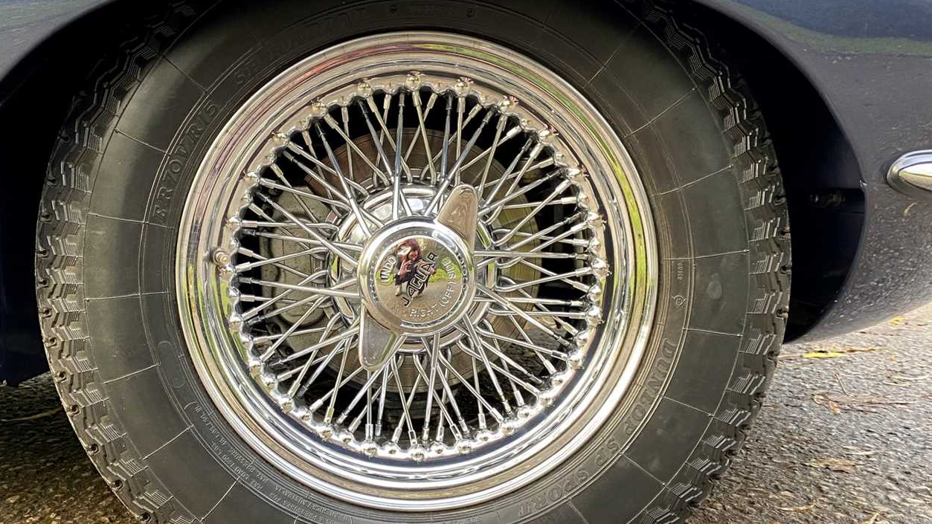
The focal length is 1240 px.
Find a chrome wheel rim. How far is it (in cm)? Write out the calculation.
Position in the image: (418, 270)
Edges: (204, 383), (628, 160)
Size in pixels = √((628 - 204)² + (383 - 160)²) = 479 px
Physical size ≈ 42.8 cm
Depth = focal length × physical size / size in pixels = 1240 × 42.8 / 479 = 110.8 cm
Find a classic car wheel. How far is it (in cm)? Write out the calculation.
Position in the image: (411, 285)
Edges: (43, 301), (785, 267)
Size in pixels = √((785 - 43)² + (301 - 267)²) = 743 px
Physical size ≈ 64.5 cm
Depth = focal length × physical size / size in pixels = 1240 × 64.5 / 743 = 107.6 cm
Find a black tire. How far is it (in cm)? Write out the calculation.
Position in the image: (293, 519)
Edges: (42, 302), (789, 269)
Size in pixels = √((789 - 42)² + (302 - 269)²) = 748 px
Physical size ≈ 63.9 cm
Depth = focal length × physical size / size in pixels = 1240 × 63.9 / 748 = 105.9 cm
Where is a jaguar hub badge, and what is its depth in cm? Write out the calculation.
Position in the image: (416, 276)
Edges: (364, 249), (469, 305)
Size in pixels = √((469 - 364)² + (305 - 249)²) = 119 px
Physical size ≈ 10.5 cm
Depth = focal length × physical size / size in pixels = 1240 × 10.5 / 119 = 109.4 cm
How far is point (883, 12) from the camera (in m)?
1.01
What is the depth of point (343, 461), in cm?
110.2
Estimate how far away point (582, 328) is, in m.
1.14
